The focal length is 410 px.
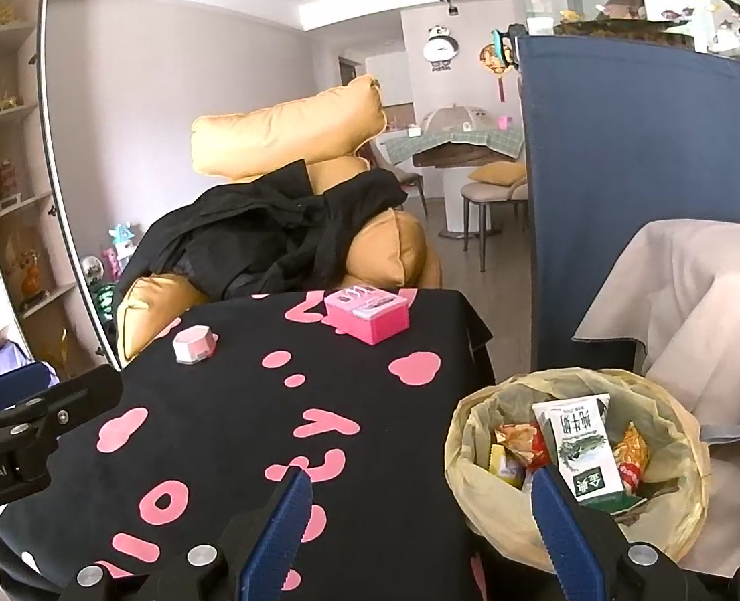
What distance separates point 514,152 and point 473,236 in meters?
0.746

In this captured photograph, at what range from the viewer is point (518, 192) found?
209.7cm

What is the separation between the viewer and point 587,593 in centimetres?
6.0

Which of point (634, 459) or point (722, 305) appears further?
point (634, 459)

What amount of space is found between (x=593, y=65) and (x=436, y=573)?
610 millimetres

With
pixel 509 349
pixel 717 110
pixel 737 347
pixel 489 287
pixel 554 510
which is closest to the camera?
pixel 554 510

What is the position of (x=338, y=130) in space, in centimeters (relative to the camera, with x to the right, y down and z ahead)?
(-10.8, -53.2, 121.6)

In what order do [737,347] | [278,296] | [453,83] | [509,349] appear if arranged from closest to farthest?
[737,347] → [278,296] → [509,349] → [453,83]

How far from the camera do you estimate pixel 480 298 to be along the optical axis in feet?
6.504

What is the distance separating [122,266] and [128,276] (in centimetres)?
152.8

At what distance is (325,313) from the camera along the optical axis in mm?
681

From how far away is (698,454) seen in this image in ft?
0.822

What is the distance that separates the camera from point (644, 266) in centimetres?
48.1

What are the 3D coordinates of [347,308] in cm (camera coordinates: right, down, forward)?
(-3.1, 1.0, 57.6)

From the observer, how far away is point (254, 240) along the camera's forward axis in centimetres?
89.5

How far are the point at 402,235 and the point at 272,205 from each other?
33.9 cm

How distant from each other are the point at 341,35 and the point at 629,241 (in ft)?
16.971

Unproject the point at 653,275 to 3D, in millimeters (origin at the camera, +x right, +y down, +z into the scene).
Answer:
(368, -48, 453)

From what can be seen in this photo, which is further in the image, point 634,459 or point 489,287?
point 489,287

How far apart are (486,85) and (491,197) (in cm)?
256.1

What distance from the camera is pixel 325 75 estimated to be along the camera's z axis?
4696 millimetres

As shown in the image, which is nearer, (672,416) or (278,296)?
(672,416)

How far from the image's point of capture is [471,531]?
27.7 cm
